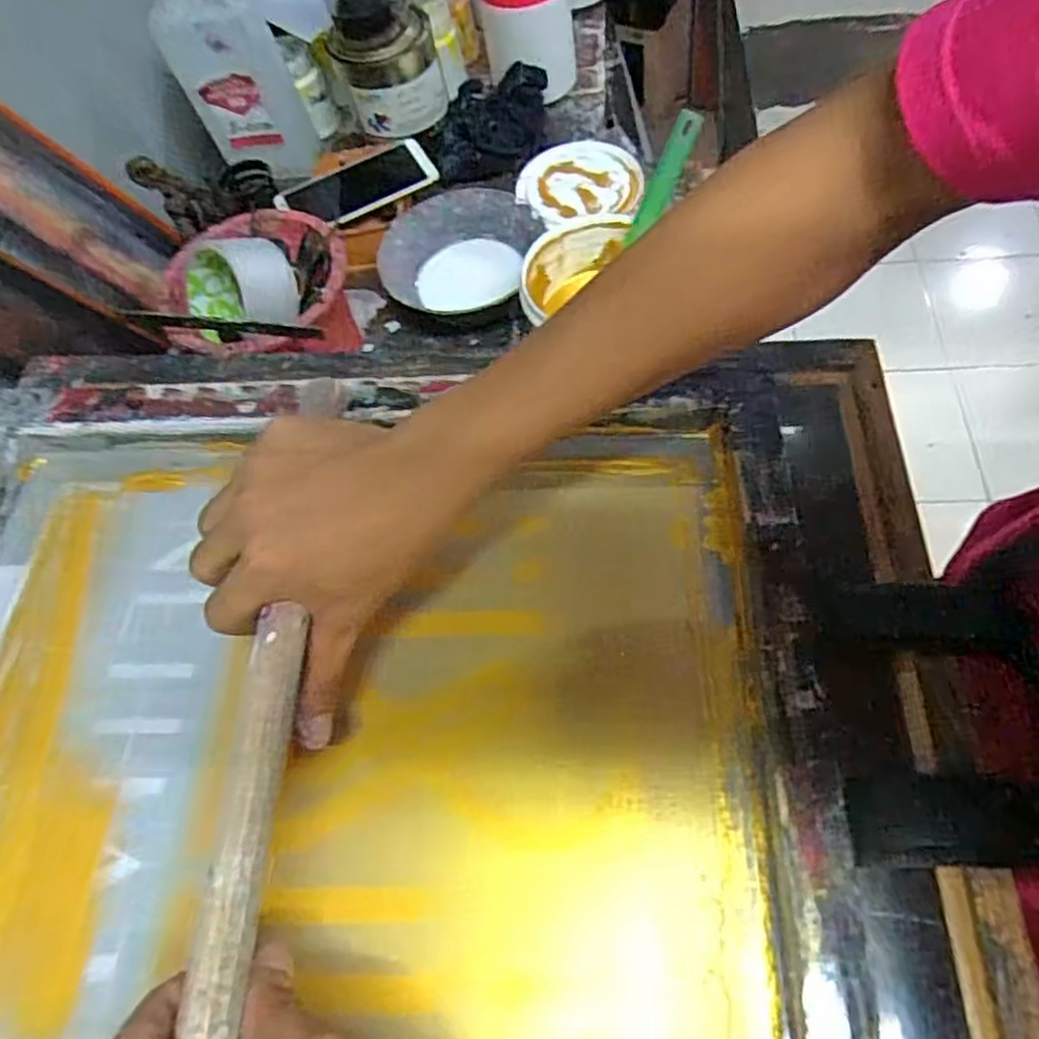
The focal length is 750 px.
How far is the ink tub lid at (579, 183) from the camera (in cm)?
78.1
